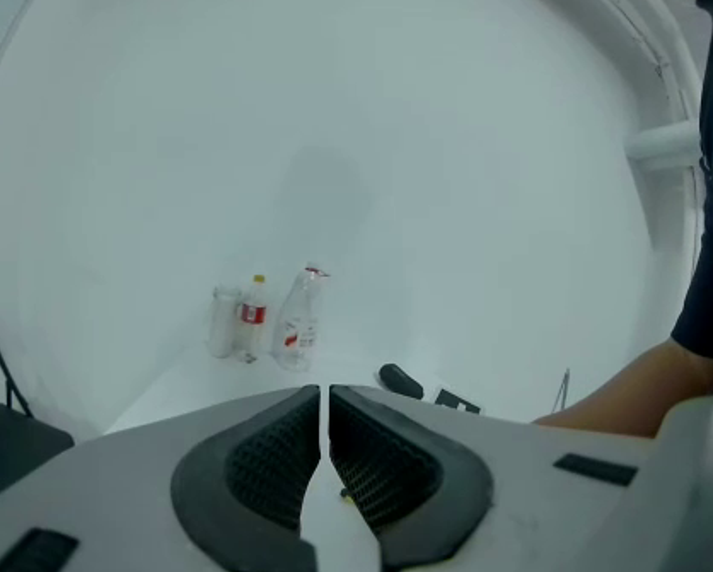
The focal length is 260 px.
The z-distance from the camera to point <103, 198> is 0.52 meters.
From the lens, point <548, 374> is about 1.07 meters away.
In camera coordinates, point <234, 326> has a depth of 0.65 meters.
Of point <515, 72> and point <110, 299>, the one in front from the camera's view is point <110, 299>.
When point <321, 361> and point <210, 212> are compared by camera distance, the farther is point <321, 361>.
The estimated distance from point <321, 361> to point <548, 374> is 1.07 meters.
